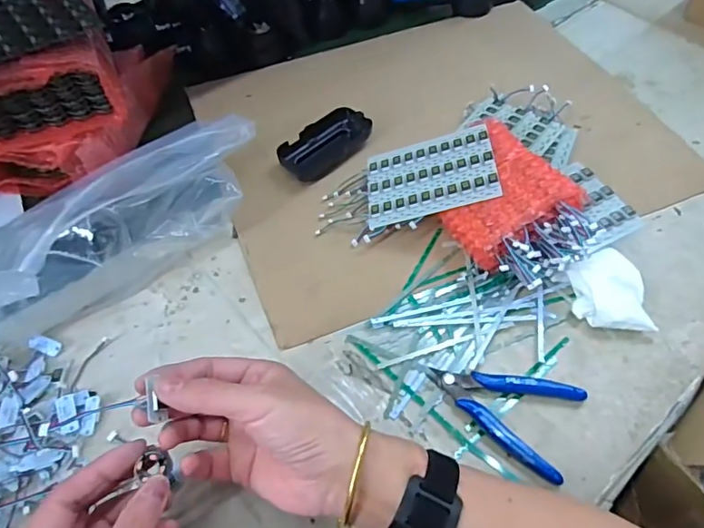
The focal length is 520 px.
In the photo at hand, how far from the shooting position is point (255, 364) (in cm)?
36.4

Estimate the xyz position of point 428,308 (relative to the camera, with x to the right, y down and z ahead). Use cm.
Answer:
(6.9, 4.0, 46.9)

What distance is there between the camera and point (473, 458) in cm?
39.4

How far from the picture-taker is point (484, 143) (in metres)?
0.51

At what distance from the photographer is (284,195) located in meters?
0.56

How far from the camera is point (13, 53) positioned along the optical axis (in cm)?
48.8

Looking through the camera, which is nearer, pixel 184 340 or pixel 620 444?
pixel 620 444

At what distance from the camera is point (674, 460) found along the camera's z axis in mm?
397

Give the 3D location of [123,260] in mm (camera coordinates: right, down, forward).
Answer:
(-223, -3, 519)

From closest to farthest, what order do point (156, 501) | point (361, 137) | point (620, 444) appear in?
point (156, 501) → point (620, 444) → point (361, 137)

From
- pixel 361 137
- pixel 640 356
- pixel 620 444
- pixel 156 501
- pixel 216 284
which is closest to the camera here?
pixel 156 501

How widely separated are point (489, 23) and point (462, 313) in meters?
0.52

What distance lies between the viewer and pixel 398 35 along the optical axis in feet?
2.61

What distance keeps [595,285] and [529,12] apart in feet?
1.62

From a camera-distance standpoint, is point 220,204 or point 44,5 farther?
point 44,5

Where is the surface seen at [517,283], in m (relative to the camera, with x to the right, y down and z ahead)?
(0.153, 0.018, 0.478)

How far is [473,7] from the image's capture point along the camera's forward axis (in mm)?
770

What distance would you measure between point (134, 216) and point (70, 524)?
24.5 cm

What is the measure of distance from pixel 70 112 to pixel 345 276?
1.067ft

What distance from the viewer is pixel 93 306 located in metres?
0.49

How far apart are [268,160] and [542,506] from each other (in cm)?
43.9

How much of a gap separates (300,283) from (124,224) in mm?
161
